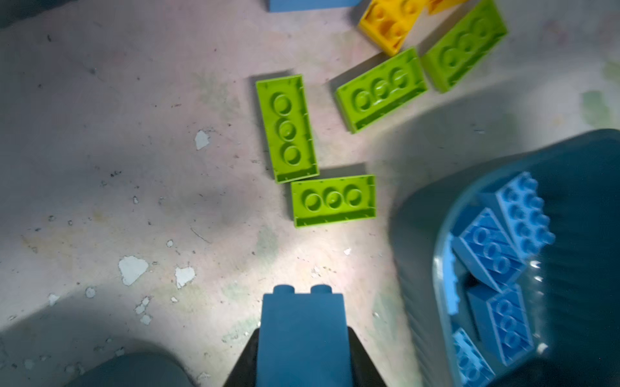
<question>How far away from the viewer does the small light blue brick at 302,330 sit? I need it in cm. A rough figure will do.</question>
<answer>Looking through the camera, the small light blue brick at 302,330 is about 8 cm away.</answer>
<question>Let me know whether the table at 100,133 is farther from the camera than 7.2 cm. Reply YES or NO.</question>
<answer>YES</answer>
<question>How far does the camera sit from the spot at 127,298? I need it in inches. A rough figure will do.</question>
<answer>The spot at 127,298 appears at a camera distance of 6 in.</answer>
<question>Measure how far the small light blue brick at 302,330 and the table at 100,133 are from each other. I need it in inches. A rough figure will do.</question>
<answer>distance from the small light blue brick at 302,330 to the table at 100,133 is roughly 7 in</answer>
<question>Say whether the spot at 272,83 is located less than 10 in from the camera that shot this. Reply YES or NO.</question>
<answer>YES</answer>
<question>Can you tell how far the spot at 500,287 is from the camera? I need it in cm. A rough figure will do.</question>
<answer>From where the picture was taken, the spot at 500,287 is about 18 cm away.</answer>
